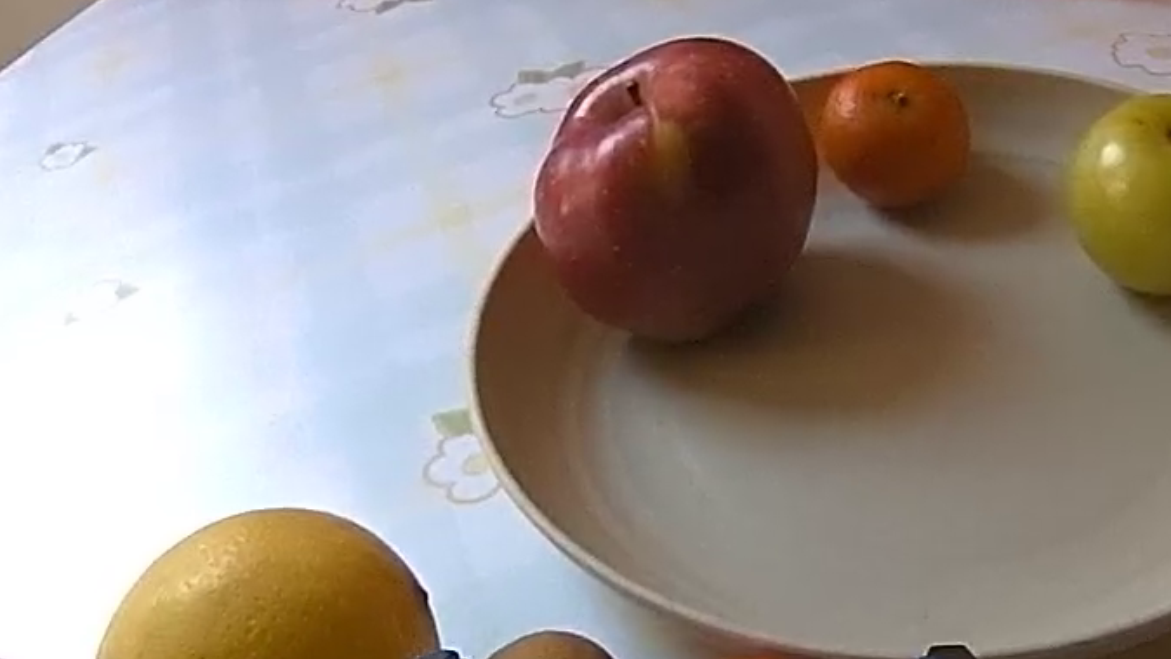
To reach the large yellow citrus, the green apple at column 1168, row 193 would have to move horizontally in the image, toward the left.
In the frame, the beige plate at column 923, row 546 relative to the red apple at column 676, row 207 is on the right.
Considering only the image's vertical axis, the way the red apple at column 676, row 207 lies from the beige plate at column 923, row 546 is up.
In this shot, the vertical image direction of the large yellow citrus with respect to the green apple at column 1168, row 193 is down.
